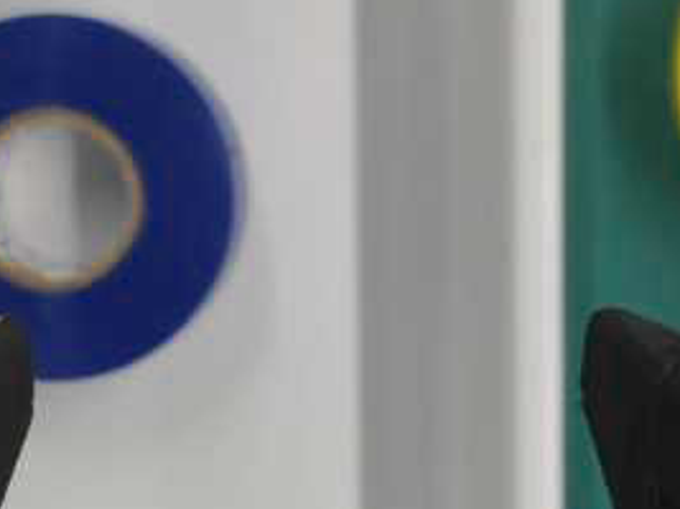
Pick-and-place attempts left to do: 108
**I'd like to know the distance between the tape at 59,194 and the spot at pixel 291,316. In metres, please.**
0.055

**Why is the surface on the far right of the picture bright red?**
It isn't red; it's green

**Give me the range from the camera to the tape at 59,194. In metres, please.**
0.340

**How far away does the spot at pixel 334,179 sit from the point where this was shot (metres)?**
0.339

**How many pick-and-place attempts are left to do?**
There are 108 pick-and-place attempts left to do.

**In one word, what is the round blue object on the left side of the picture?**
Tape

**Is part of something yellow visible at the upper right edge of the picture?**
Yes, a bit of it

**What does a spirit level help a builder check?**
Whether a surface is level

